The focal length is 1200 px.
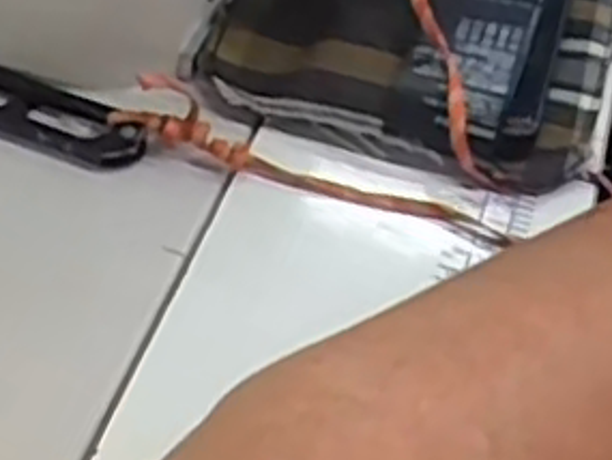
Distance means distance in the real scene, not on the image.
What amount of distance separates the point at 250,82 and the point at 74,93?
0.178 ft

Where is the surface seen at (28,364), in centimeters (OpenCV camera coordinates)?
(-7.3, 3.5, 32.2)

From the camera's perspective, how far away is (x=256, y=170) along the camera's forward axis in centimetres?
35.8

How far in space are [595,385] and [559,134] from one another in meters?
0.151

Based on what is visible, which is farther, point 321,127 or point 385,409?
point 321,127

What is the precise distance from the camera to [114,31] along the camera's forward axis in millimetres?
362

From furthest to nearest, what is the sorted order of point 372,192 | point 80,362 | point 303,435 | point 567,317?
1. point 372,192
2. point 80,362
3. point 567,317
4. point 303,435

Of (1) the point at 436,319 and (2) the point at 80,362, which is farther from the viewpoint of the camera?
(2) the point at 80,362

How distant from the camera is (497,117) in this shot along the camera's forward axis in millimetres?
368

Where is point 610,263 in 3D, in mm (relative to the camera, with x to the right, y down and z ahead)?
(69, 8, 271)

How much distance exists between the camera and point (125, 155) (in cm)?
35.5

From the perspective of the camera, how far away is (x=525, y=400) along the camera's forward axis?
0.243 meters

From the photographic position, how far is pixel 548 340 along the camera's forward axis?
253 millimetres

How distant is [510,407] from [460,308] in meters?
0.028

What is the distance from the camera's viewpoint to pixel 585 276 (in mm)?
269

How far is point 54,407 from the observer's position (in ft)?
1.031

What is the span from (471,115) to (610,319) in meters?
0.122

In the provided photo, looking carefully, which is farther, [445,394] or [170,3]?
[170,3]

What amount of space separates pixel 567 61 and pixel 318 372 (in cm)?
20.8

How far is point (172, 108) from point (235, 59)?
35 millimetres

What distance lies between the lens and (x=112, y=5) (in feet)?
1.171

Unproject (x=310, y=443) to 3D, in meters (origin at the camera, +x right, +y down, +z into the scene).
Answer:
(0.001, 0.040, 0.228)

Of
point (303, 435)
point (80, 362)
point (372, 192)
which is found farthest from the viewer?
point (372, 192)
